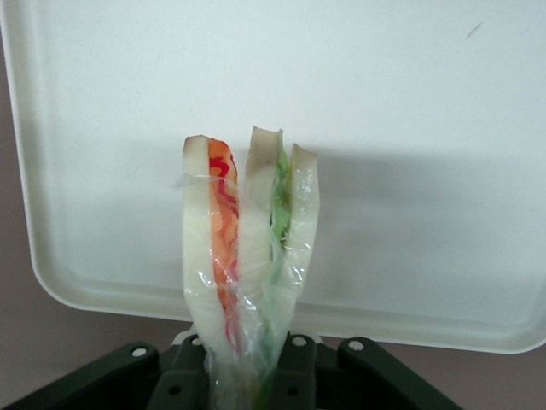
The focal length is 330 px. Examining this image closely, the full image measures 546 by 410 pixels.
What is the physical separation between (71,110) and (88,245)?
0.090m

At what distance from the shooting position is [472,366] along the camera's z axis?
0.853 feet

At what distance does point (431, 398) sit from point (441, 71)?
0.572ft

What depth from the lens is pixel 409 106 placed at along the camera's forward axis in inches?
7.75

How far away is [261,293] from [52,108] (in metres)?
0.184

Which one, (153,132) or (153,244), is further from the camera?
(153,244)

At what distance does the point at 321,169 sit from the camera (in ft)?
0.688

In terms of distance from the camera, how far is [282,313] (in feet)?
0.353

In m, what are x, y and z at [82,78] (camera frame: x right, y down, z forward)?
(-0.114, -0.078, 0.194)

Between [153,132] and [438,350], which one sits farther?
[438,350]

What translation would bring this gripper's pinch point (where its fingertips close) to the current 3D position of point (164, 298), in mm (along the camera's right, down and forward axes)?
(-69, 13, 78)

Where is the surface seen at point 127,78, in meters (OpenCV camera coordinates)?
(-0.087, -0.077, 0.194)

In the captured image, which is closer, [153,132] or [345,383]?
[345,383]

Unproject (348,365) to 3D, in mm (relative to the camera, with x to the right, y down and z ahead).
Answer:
(23, 50, 105)

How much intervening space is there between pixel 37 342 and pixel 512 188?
0.365 meters

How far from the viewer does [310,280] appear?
0.774ft

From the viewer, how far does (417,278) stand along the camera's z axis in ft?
0.769

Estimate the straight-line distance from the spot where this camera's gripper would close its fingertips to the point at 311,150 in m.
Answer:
0.105

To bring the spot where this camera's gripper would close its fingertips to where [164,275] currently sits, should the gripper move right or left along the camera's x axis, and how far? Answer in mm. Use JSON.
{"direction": "left", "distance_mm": 67}

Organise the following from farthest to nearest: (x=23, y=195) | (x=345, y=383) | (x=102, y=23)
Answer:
(x=23, y=195) > (x=102, y=23) > (x=345, y=383)

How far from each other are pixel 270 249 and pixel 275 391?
4.2cm

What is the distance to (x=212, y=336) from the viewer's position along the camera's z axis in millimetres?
104

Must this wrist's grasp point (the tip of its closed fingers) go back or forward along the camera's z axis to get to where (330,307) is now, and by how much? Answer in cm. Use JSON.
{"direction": "forward", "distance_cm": 8.0}

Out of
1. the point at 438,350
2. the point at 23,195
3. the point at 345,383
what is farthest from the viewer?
the point at 438,350

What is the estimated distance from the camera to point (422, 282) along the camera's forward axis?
235 millimetres

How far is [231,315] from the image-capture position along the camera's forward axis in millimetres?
104

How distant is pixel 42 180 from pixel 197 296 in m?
0.173
